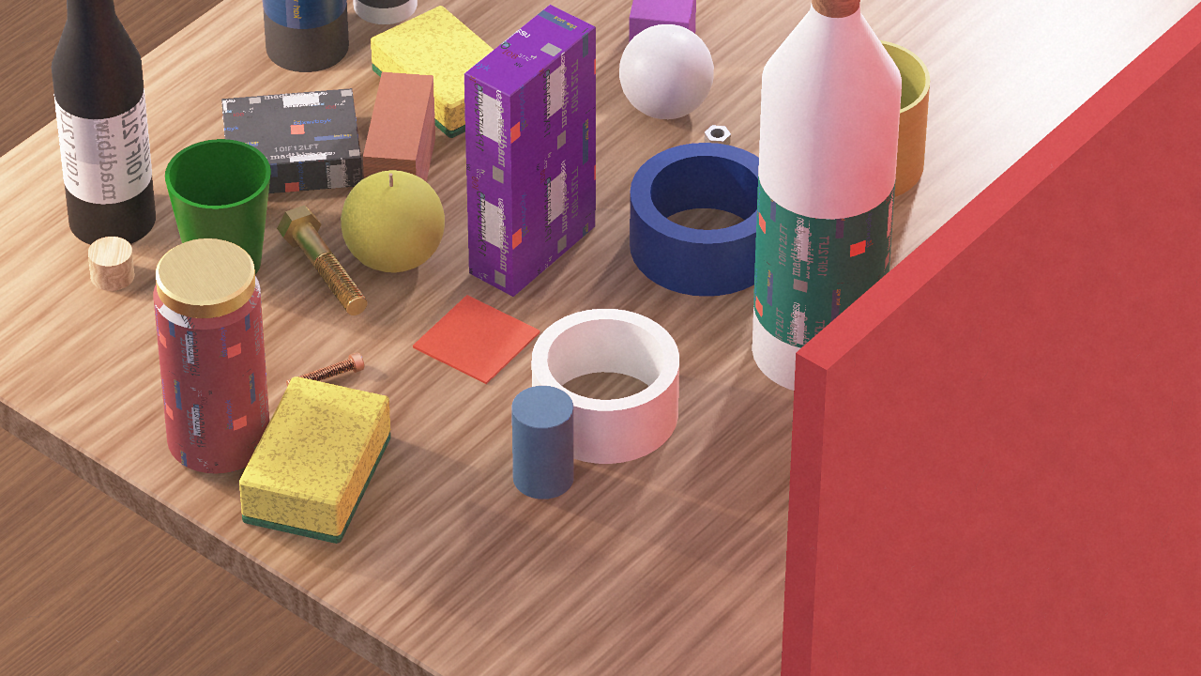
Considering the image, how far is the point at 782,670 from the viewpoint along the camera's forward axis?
234.7 cm

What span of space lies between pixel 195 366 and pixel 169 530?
12.8 centimetres

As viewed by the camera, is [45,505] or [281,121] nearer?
[281,121]

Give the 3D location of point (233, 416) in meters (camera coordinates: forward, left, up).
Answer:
(2.703, 0.234, -0.050)

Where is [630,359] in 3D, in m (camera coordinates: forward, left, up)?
(2.799, -0.020, -0.014)

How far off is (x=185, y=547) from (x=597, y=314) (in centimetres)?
124.1

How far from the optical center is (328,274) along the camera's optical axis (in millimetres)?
2856

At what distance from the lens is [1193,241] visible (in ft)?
8.171

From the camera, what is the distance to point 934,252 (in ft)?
7.340

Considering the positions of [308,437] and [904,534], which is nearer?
[904,534]

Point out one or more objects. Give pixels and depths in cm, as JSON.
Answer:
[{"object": "bolt", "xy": [336, 369], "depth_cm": 280.2}, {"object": "box", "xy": [531, 149], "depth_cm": 279.6}]

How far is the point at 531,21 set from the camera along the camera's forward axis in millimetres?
2798

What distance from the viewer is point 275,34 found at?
302.2 centimetres

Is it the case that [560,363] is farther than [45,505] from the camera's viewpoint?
No

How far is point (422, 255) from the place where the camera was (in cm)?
285.6

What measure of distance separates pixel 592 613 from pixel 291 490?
0.206 meters

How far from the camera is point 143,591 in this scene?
153.64 inches

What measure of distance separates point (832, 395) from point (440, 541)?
563mm
